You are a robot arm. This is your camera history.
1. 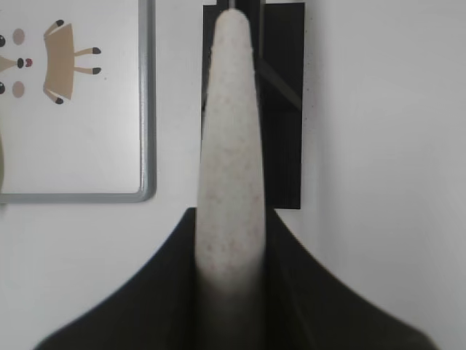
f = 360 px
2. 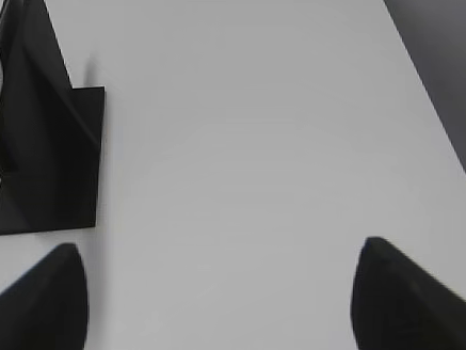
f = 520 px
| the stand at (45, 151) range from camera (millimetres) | 383 |
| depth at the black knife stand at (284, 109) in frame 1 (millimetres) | 261 |
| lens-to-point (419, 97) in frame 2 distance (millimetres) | 493 |
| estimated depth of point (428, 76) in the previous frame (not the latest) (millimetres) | 262 |
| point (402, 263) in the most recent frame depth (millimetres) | 104 |
